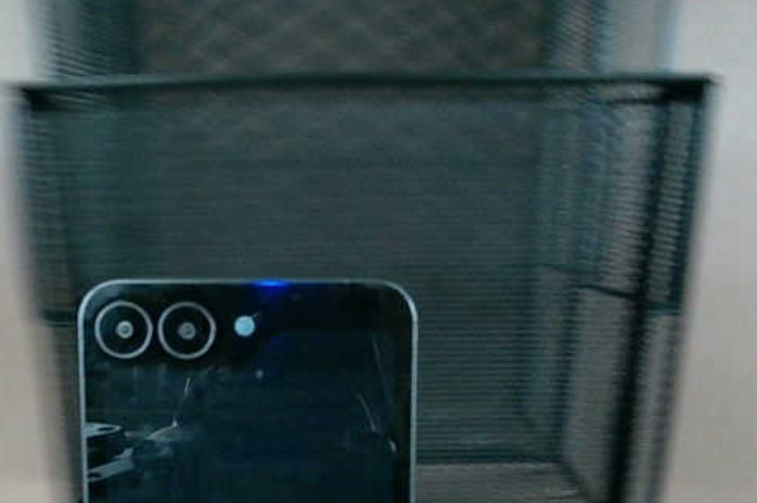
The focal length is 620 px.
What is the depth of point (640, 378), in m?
0.256
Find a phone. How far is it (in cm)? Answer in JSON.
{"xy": [249, 405], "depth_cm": 13.6}
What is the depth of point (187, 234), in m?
0.363
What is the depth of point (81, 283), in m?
0.254
